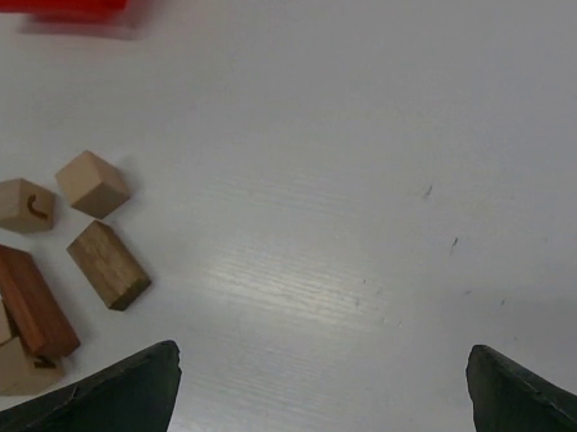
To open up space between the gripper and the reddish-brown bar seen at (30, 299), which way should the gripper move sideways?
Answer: right
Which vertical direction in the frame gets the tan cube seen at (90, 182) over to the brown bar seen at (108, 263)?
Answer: down
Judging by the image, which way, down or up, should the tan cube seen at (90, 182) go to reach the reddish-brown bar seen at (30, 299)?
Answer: down
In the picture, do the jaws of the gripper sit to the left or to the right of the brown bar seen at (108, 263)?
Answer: right
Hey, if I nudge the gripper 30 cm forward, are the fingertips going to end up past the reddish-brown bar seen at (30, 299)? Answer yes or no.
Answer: yes
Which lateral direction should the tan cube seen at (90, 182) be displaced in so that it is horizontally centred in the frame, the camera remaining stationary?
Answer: right
